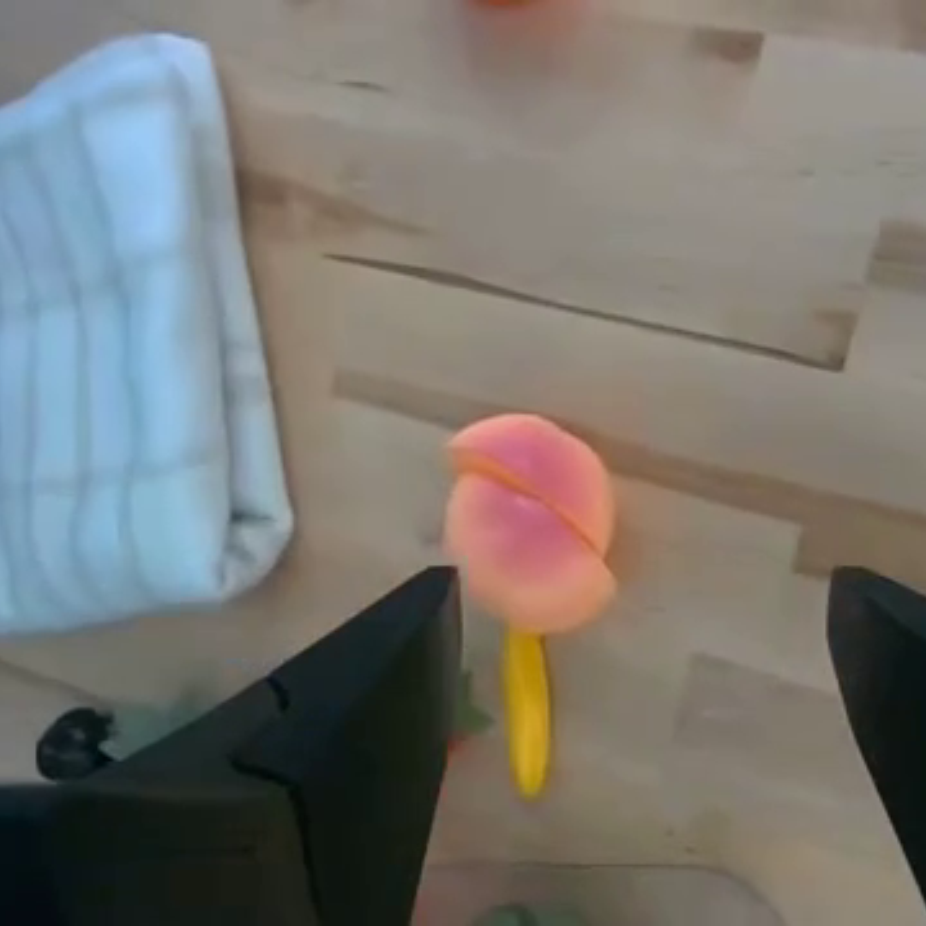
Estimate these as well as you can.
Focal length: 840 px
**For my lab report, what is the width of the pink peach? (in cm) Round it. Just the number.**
5

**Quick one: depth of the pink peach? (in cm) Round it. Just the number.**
22

